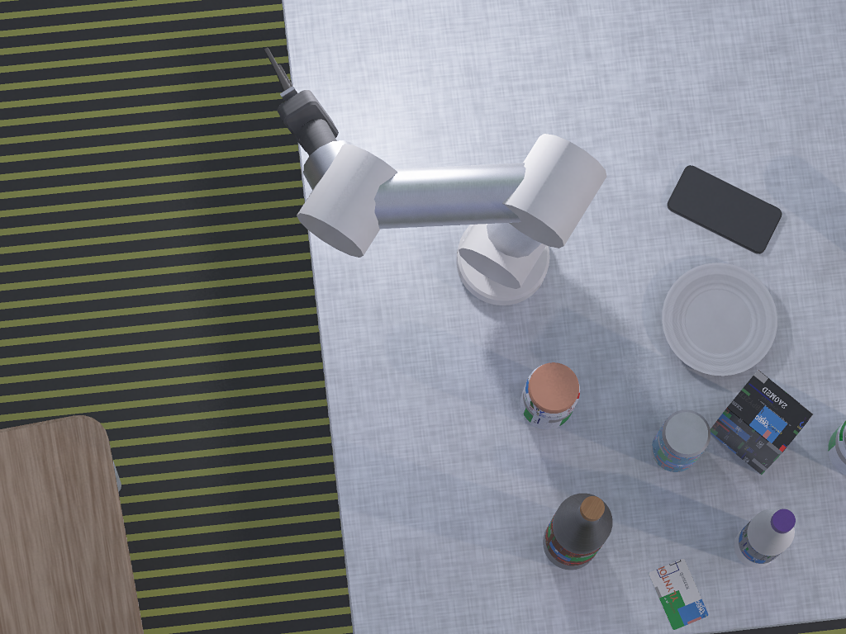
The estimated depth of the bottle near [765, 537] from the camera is 3.74 metres.
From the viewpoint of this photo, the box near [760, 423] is 3.77 metres away.
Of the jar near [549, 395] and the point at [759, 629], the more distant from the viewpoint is the point at [759, 629].
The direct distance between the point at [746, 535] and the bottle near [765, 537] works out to 0.06 metres.
